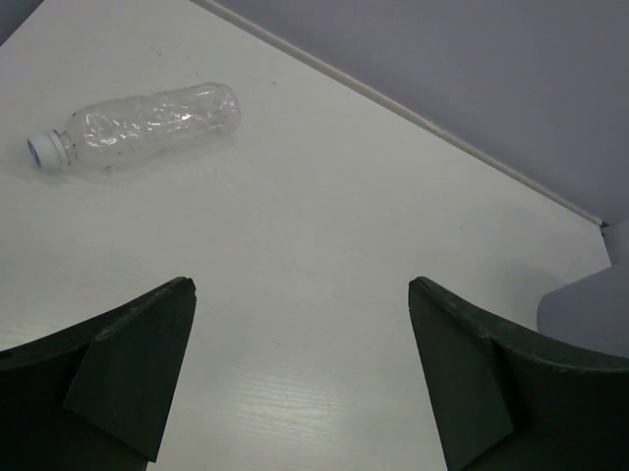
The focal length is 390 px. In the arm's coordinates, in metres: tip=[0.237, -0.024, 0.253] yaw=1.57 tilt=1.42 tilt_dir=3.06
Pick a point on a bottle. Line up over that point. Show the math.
Bottle: at (116, 132)
Where the gripper would land: (185, 381)
Offset right in the picture ≈ -0.107 m
Offset up in the picture ≈ 0.213 m
Picture right, in the arm's axes = (cos(yaw), sin(yaw)) = (cos(1.57), sin(1.57)) = (0.001, 1.000)
Picture up, in the arm's axes = (-sin(yaw), cos(yaw)) = (-1.000, 0.001)
Move = offset right × picture right + offset up × picture up = -0.107 × (0.001, 1.000) + 0.213 × (-1.000, 0.001) = (-0.213, -0.107) m
New position = tip + move = (0.237, -0.024) + (-0.213, -0.107) = (0.024, -0.131) m
Distance to move = √((-0.213)² + (-0.107)²) = 0.238 m
Already lined up (within 0.02 m)? 0.238 ≥ 0.02, so no
